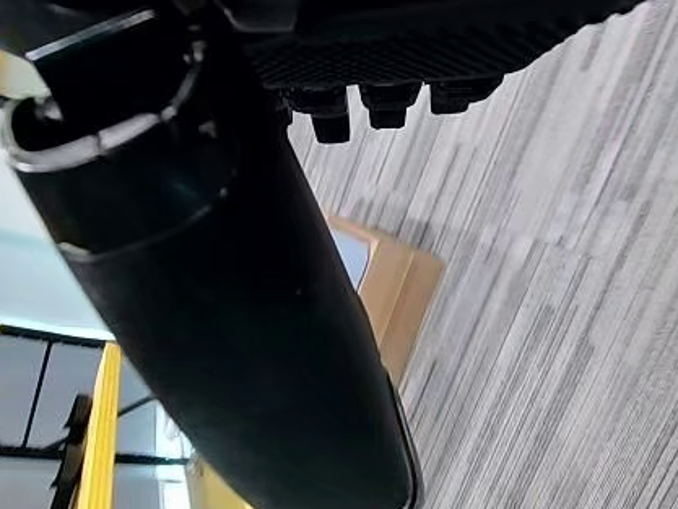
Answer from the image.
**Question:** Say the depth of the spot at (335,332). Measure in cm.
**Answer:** About 7.3 centimeters

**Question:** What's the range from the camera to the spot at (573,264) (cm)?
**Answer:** About 79.2 centimeters

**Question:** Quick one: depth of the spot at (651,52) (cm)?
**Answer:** About 75.9 centimeters

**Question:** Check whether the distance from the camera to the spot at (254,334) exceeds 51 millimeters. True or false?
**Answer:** True

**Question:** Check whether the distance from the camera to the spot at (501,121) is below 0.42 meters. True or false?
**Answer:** False

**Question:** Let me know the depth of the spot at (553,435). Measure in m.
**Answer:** About 0.750 meters

